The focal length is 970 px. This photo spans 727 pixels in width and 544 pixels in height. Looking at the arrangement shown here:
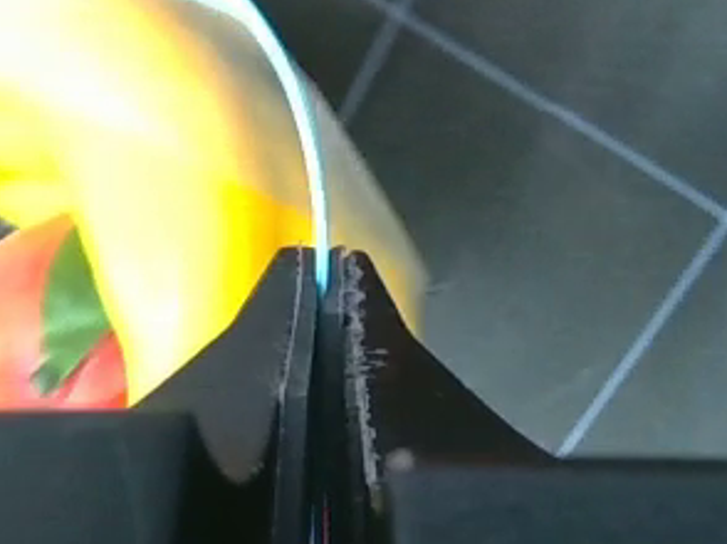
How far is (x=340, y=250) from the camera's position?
13.7 cm

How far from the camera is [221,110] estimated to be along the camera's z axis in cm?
16.7

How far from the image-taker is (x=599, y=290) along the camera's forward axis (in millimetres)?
271

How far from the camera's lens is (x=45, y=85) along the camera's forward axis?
0.565 feet

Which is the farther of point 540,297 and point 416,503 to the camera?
point 540,297

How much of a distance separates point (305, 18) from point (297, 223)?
0.467ft

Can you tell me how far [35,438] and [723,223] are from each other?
0.242 m

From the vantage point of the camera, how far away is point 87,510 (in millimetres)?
33

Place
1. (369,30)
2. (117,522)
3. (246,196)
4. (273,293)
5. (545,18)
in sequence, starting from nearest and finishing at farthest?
(117,522) < (273,293) < (246,196) < (545,18) < (369,30)

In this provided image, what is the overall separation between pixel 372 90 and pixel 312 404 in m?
0.212

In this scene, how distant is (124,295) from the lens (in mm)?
168

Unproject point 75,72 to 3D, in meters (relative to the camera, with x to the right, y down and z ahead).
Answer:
(-0.052, -0.036, 0.170)

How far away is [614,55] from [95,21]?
0.144 m

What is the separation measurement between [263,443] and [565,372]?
21.5cm

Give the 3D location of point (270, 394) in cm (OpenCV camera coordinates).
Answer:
(-0.8, 1.1, 8.7)

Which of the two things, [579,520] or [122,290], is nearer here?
[579,520]

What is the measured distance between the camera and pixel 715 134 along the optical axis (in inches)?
9.74

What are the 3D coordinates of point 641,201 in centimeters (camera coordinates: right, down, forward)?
(7.4, -1.9, 26.0)

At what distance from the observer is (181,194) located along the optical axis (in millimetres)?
165

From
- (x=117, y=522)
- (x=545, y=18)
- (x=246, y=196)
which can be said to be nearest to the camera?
(x=117, y=522)

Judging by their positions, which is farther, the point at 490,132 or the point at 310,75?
the point at 310,75

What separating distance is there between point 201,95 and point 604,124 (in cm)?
13.2

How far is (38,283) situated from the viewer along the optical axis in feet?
0.665
